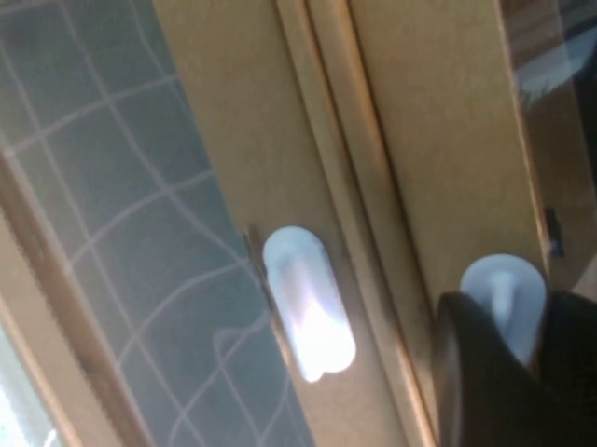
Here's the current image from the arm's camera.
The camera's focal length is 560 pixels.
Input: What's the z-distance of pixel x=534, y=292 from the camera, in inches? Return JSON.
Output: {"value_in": 4.1}
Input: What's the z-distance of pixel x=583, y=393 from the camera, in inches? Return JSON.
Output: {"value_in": 3.7}
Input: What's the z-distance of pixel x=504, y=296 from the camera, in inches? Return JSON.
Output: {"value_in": 4.1}
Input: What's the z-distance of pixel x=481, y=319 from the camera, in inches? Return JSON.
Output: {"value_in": 3.9}
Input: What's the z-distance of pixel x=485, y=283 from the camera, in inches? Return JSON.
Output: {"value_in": 4.2}
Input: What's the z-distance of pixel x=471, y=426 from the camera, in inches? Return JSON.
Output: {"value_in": 2.4}
